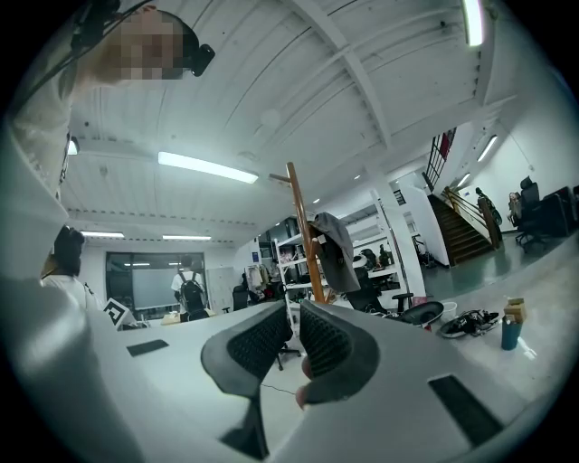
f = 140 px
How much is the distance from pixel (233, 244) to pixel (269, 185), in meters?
3.70 metres
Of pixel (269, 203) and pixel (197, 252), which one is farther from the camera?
pixel (197, 252)
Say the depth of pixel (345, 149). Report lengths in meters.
1.97 metres
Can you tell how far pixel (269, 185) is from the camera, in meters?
2.40 metres
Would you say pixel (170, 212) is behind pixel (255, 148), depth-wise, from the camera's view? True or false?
true
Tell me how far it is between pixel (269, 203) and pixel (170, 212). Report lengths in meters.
2.31 metres
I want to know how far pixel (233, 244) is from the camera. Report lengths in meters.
5.26 metres
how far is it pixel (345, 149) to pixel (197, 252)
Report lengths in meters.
5.52 metres
